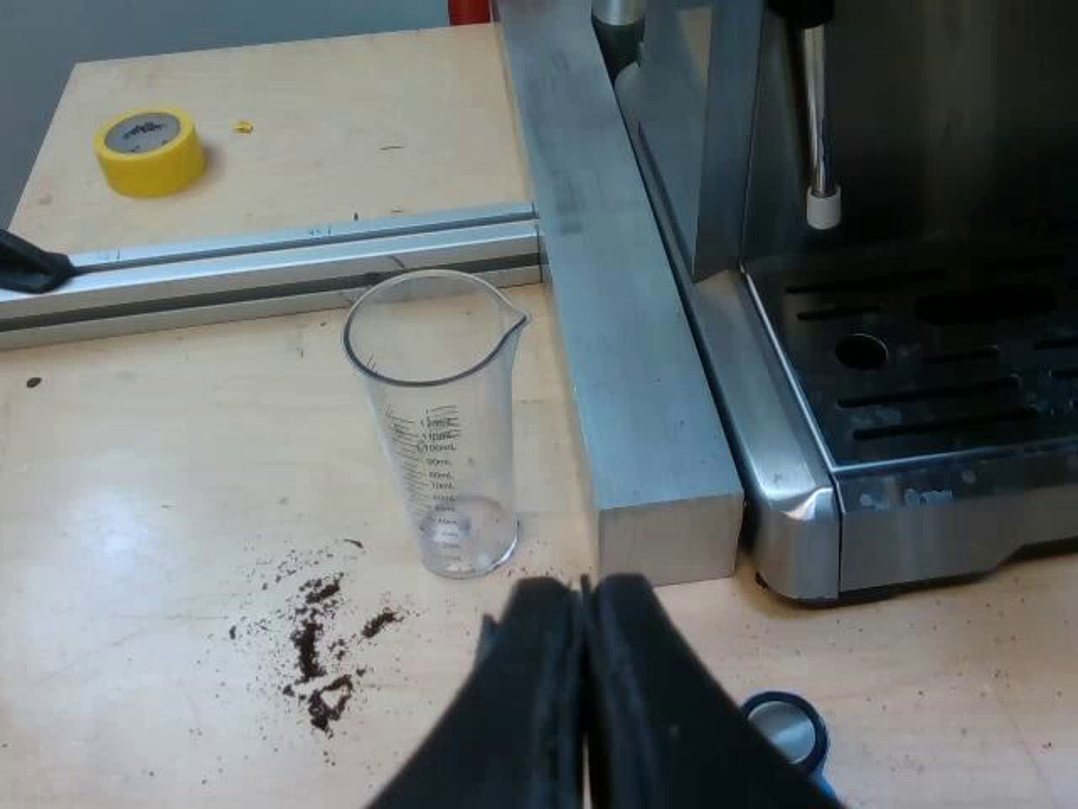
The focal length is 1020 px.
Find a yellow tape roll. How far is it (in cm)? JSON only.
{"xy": [152, 149], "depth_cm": 55.5}
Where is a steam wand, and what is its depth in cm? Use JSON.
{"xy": [819, 118], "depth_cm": 36.5}
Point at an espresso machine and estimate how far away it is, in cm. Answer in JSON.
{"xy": [910, 336], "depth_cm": 38.6}
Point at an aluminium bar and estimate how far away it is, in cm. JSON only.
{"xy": [615, 321], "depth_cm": 40.8}
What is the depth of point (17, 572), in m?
0.401
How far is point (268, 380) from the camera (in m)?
0.468
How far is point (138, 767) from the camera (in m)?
0.344
